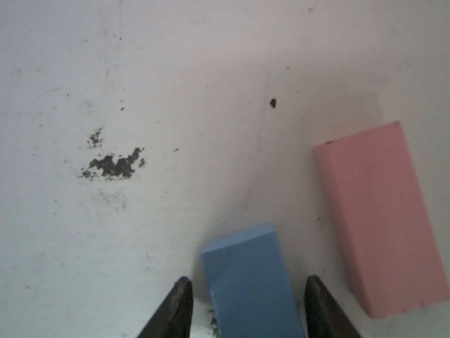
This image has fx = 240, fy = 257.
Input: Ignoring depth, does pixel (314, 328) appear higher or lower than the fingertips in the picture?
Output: Lower
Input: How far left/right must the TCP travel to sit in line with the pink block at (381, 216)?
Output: Right by 1.8 inches
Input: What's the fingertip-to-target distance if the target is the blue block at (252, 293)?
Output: 0.5 inches
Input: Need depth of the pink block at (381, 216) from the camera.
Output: 3.3 inches
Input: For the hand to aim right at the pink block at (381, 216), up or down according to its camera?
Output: Up
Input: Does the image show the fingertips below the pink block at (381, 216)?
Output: Yes
